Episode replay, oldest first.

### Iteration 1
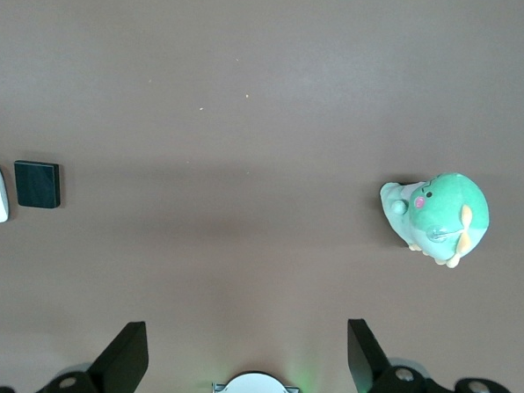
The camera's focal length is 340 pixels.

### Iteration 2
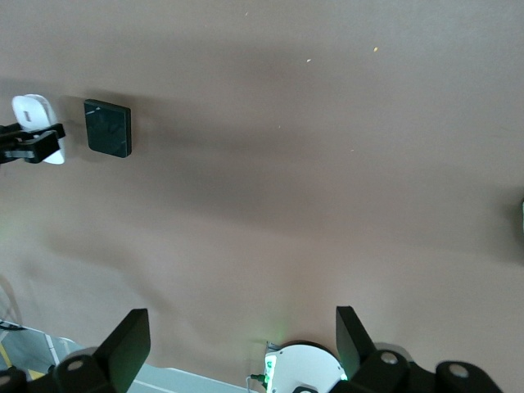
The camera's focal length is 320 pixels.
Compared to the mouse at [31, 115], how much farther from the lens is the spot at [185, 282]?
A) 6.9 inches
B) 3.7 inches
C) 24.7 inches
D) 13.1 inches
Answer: A
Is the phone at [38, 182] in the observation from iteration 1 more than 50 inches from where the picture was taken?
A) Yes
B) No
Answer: B

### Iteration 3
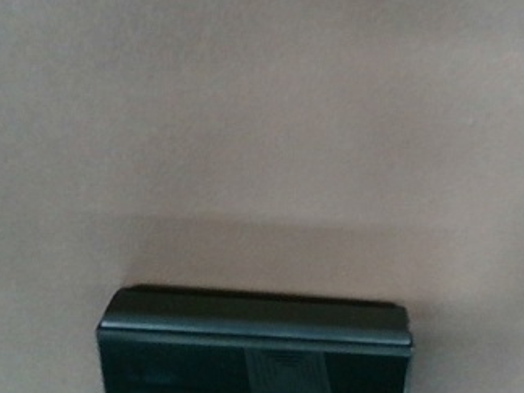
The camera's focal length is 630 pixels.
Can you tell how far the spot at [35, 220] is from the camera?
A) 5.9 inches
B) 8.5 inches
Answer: A
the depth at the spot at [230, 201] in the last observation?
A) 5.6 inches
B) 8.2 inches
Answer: A
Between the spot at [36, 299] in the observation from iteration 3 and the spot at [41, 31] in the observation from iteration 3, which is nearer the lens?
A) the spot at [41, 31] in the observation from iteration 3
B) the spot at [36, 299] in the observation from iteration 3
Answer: A
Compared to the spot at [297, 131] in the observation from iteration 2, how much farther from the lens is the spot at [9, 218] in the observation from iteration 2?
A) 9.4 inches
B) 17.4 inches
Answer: A
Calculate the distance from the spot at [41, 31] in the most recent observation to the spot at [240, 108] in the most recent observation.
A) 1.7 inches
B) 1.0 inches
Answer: A
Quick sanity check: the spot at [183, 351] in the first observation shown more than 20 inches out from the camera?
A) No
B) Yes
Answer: B
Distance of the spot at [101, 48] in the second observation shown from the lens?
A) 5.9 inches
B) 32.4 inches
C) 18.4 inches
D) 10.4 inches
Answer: C
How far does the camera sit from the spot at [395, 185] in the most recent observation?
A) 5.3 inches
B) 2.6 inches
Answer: A
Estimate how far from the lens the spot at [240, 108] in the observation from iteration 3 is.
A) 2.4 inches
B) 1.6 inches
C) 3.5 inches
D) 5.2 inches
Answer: D
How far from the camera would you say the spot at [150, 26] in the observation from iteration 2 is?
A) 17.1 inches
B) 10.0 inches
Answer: A
